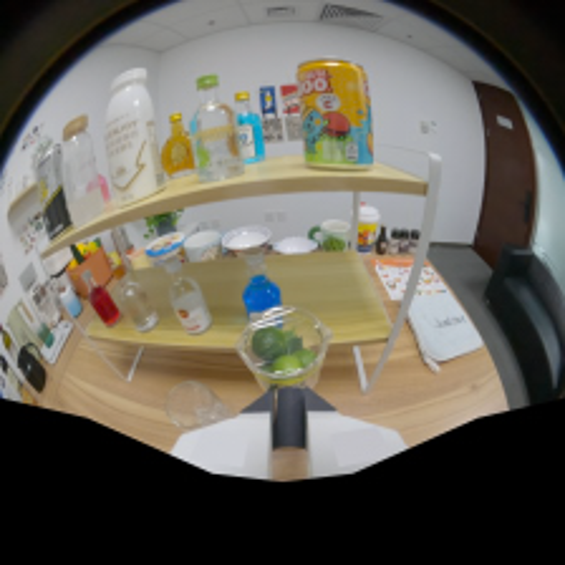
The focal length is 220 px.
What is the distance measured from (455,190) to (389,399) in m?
2.518

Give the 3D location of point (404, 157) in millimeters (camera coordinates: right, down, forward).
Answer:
(1147, -1189, 1573)

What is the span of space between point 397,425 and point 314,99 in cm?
41.7

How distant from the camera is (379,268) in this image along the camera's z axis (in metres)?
0.600

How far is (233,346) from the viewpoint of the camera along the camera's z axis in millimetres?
235

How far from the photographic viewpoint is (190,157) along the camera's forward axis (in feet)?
0.733

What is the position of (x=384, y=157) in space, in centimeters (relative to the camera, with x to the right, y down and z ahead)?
(92.9, -115.5, 160.6)

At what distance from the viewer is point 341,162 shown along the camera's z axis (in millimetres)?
132

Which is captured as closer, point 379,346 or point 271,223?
point 379,346

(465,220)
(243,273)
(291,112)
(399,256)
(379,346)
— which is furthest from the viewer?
(465,220)

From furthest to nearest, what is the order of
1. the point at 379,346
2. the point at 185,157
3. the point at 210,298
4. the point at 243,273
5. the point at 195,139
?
1. the point at 379,346
2. the point at 243,273
3. the point at 210,298
4. the point at 185,157
5. the point at 195,139

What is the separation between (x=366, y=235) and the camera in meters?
0.610

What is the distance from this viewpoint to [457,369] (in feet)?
1.010

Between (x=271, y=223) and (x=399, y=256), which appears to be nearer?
(x=399, y=256)

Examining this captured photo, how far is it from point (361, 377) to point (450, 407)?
0.193 metres

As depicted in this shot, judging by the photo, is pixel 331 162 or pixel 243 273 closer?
pixel 331 162

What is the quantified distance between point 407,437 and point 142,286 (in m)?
0.532

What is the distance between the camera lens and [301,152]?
1.634 metres

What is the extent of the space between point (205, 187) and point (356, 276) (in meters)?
0.254

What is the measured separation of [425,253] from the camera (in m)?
0.153

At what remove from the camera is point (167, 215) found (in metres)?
1.259

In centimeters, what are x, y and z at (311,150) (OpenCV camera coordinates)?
(2.1, -9.7, 13.7)

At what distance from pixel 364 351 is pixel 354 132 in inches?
14.78
